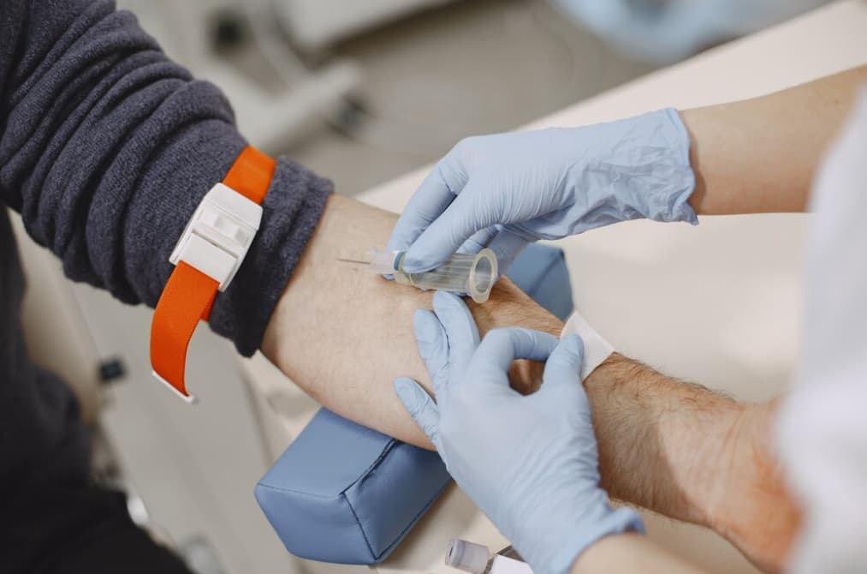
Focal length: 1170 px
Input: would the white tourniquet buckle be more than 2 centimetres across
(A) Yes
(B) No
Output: A
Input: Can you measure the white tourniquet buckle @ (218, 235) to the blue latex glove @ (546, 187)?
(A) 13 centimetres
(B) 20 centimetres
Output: B
